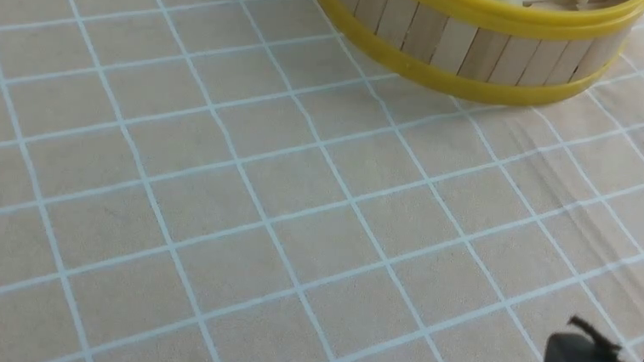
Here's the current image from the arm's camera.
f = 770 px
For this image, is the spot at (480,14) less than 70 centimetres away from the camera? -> yes
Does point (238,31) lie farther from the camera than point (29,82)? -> yes
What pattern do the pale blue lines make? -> A grid of squares
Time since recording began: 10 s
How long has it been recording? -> 10 seconds
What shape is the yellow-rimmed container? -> It looks round, with a curved side.
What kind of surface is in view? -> A beige covering, like a tablecloth
